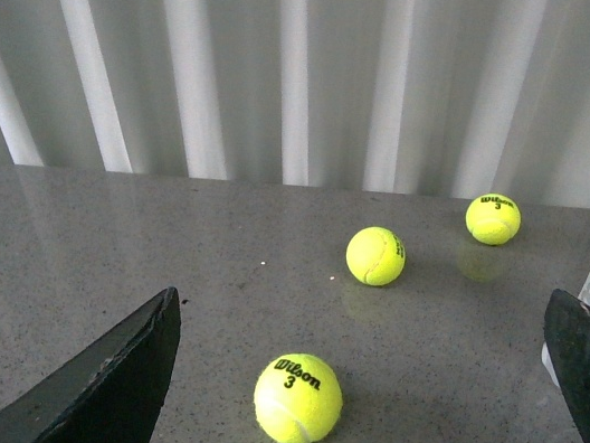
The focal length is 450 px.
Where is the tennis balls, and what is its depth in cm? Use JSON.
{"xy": [297, 399], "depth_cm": 32.7}
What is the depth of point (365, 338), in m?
0.45
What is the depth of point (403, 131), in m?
0.65
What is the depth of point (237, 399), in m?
0.38
